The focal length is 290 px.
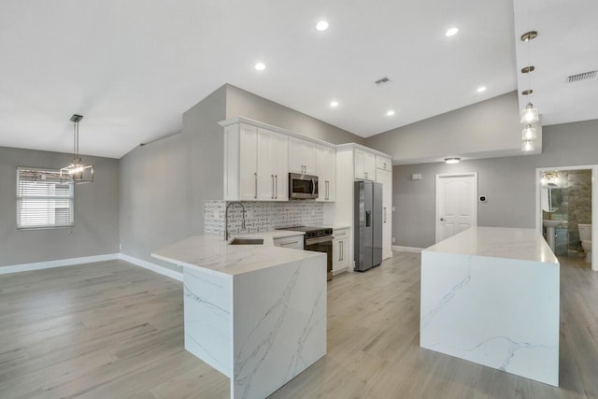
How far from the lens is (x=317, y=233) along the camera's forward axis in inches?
179

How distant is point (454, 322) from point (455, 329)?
5 centimetres

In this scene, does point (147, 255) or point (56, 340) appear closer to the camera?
point (56, 340)

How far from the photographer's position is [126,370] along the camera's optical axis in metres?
2.28

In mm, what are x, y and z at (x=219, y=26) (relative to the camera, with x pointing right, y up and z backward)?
(-773, 1672, -2785)

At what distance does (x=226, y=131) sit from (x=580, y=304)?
5077mm

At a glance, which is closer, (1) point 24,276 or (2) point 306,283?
(2) point 306,283

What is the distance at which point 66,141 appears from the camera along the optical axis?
540 centimetres

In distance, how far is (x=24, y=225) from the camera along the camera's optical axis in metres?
5.56

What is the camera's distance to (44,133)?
15.9 ft

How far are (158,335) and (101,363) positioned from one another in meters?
0.54

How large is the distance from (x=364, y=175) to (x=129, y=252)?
533 centimetres

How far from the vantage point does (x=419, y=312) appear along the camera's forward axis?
3367 millimetres

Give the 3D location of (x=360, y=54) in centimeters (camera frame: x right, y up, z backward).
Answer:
(74, 176, -350)

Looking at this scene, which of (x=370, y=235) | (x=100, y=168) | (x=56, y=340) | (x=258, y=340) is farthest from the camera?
(x=100, y=168)

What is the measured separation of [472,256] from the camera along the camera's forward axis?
2.42 m

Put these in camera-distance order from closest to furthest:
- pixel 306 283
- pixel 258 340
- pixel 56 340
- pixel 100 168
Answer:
pixel 258 340, pixel 306 283, pixel 56 340, pixel 100 168

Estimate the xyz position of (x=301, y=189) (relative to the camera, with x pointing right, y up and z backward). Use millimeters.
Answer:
(37, 164, -4582)

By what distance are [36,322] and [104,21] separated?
127 inches

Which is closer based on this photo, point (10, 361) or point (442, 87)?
point (10, 361)

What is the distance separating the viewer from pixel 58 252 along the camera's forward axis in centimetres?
590

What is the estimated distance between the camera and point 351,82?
4195mm

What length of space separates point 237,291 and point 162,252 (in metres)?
0.92
